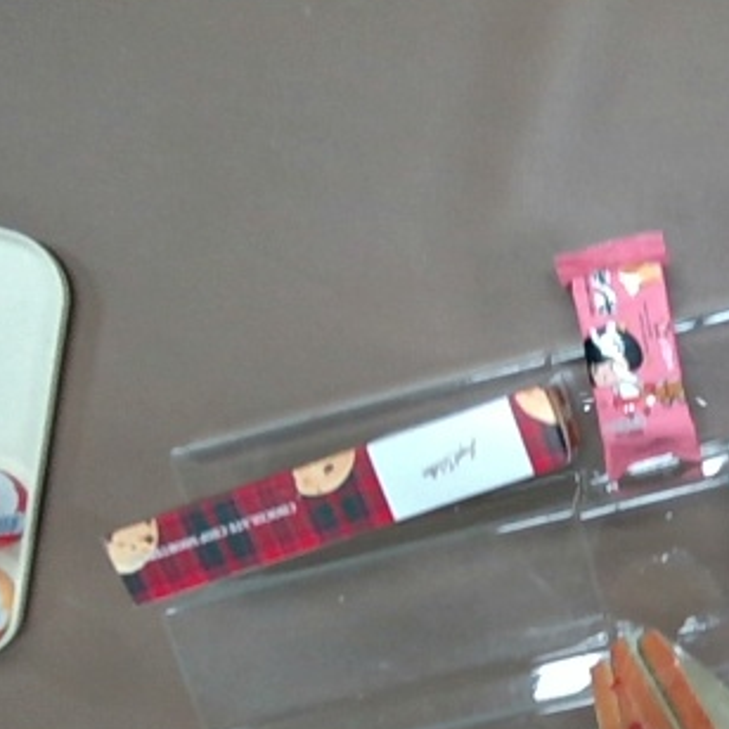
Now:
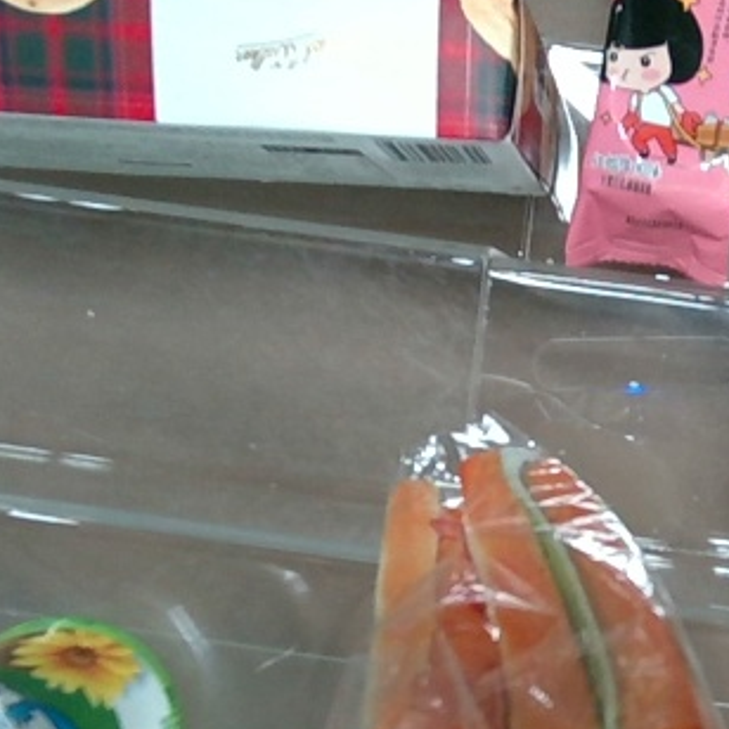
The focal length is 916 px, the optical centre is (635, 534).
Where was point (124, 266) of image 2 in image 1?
[352, 566]
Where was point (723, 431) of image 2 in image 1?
out of view
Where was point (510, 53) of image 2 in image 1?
[554, 418]
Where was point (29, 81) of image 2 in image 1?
[329, 526]
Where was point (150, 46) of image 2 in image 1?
[380, 486]
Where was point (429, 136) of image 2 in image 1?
[531, 474]
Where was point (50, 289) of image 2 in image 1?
[316, 595]
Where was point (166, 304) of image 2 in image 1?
[384, 577]
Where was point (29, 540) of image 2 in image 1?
out of view
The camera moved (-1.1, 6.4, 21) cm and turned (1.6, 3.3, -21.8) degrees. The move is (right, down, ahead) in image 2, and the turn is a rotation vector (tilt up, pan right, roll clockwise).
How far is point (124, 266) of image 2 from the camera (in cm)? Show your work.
In image 1: (352, 566)
Lens distortion: small
Without the rotation = (352, 566) rotated by (-1.6, -3.3, 21.8) degrees = (298, 472)
Shift in y = 472 − 266 = 206 px
Pixels from centre = 472 − 534 = -62 px
Depth = (focal length × move down − pixels from centre × move ahead) ÷ shift = (916 × 6.4 − (-62) × 21) ÷ 206 = (5862.4 − (-1302)) ÷ 206 = 7164.4 ÷ 206 = 34.8 cm
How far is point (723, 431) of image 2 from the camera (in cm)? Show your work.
In image 1: out of view, so can't triangulate
Depth ≈ 34.9 cm
